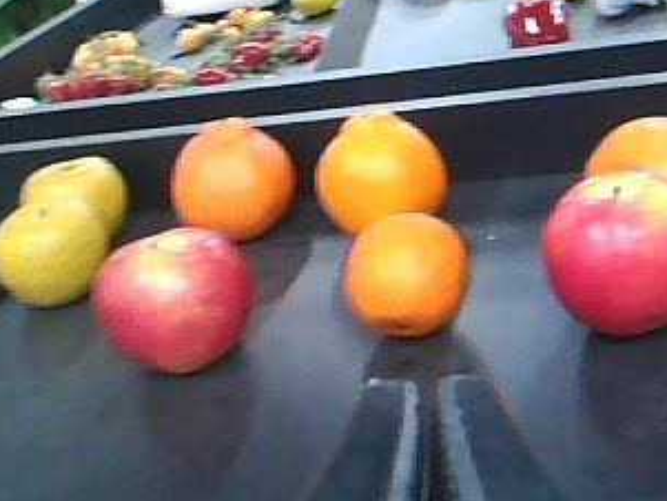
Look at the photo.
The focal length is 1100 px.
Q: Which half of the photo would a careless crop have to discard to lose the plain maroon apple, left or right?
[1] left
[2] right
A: 1
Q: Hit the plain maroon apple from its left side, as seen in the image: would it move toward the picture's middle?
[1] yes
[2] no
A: 1
